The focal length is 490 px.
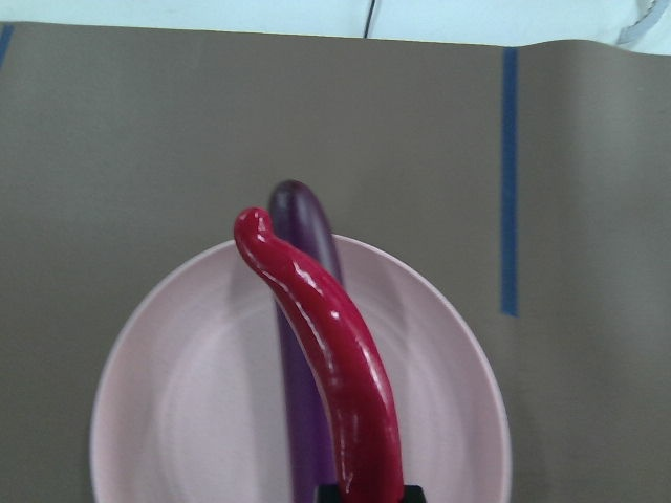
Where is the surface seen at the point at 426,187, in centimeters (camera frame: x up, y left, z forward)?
(4.6, -6.1, 33.0)

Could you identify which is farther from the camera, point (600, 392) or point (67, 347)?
point (67, 347)

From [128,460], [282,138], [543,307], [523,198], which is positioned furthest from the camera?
[282,138]

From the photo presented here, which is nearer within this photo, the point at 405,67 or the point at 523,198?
the point at 523,198

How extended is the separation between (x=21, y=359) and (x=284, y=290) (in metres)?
0.263

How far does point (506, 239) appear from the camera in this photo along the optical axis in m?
0.316

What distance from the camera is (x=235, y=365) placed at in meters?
0.293

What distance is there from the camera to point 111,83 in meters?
0.370

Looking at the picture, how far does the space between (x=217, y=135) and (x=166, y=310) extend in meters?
0.134

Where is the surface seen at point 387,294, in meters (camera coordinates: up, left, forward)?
(-0.024, -0.031, 0.290)

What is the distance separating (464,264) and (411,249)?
3.5 cm

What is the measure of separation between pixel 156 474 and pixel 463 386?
0.178 m

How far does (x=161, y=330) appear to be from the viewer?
0.951 feet

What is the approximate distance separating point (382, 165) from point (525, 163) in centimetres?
9.7

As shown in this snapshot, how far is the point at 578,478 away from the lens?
0.271 m

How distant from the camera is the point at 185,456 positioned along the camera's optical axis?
0.911 feet

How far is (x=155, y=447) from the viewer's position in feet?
0.902

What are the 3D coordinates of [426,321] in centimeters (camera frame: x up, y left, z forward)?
(-3.9, -5.2, 28.4)

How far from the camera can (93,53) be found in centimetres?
38.0

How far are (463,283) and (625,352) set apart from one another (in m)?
0.103

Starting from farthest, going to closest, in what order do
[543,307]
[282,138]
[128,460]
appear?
1. [282,138]
2. [543,307]
3. [128,460]

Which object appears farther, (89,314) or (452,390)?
(89,314)

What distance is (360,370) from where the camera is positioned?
0.388 feet
